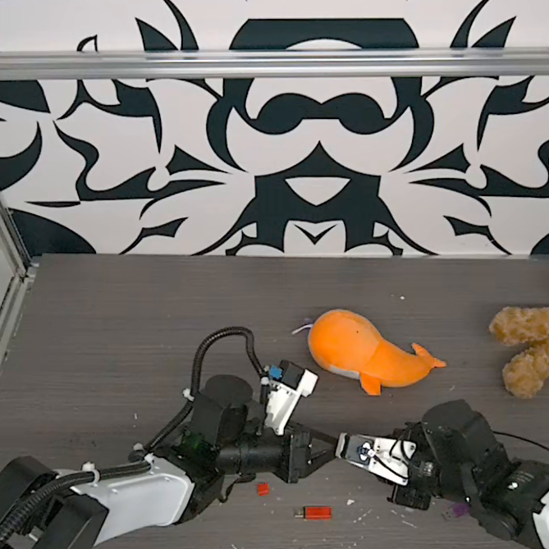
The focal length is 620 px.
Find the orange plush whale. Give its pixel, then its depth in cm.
(345, 340), 102.1 cm
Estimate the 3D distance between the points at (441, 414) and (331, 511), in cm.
30.5
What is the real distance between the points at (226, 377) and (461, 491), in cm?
29.5
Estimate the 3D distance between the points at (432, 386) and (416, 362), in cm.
5.0
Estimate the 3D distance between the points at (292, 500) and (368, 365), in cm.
24.4
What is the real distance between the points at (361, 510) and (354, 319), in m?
0.304
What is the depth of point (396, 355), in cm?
102.0
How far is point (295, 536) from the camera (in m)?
0.889
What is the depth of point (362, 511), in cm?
91.2
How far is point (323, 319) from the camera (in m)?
1.039
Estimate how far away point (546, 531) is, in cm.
58.6
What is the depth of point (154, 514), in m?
0.618
